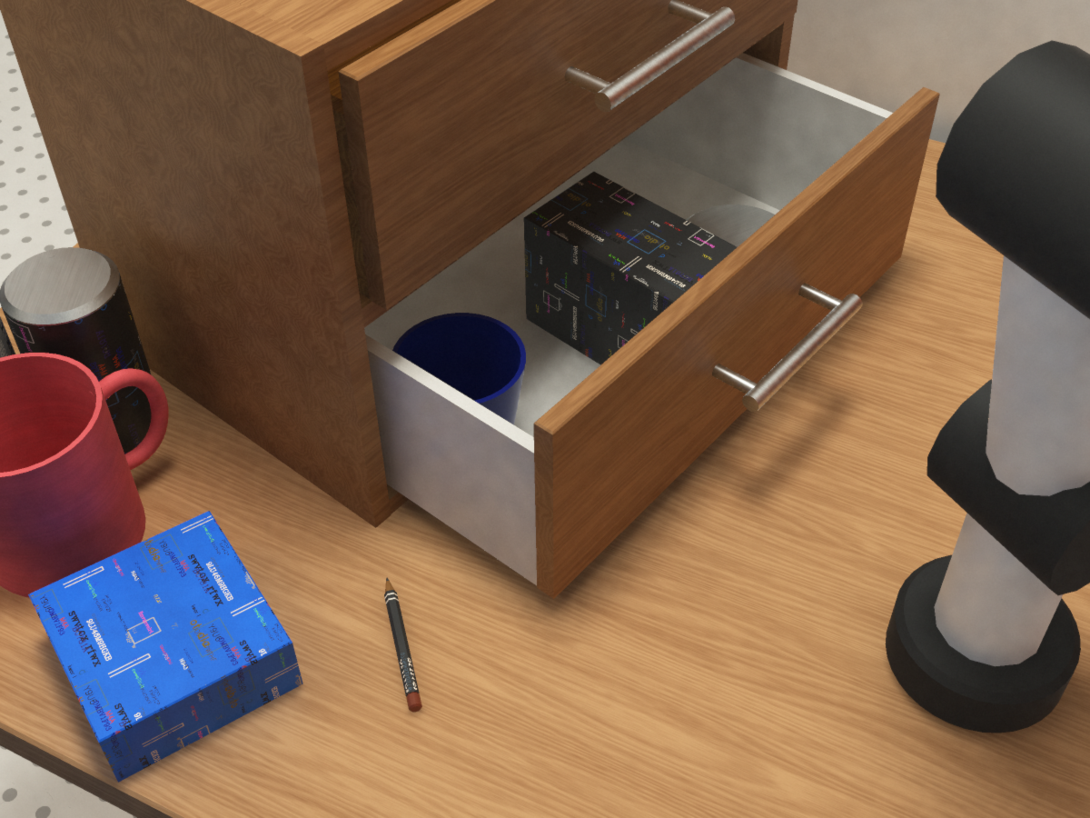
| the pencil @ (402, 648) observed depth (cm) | 70.2 |
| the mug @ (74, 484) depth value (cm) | 68.8 |
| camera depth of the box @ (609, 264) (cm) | 77.6 |
